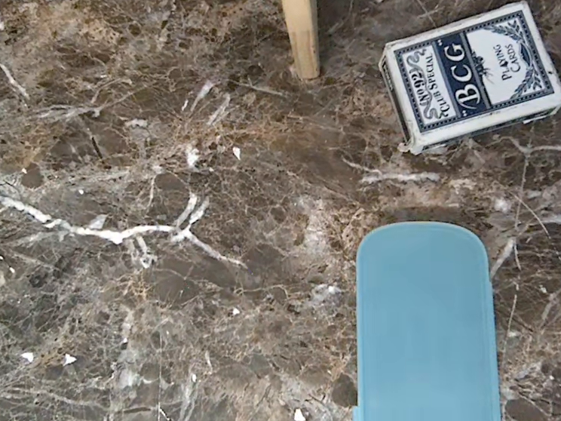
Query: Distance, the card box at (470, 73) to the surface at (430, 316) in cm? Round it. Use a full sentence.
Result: The estimated distance from the surface at (430, 316) to the card box at (470, 73) is 14 centimeters.
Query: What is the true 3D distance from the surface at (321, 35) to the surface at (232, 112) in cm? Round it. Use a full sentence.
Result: In the real scene, the surface at (321, 35) and the surface at (232, 112) are separated by 8 centimeters, point to point.
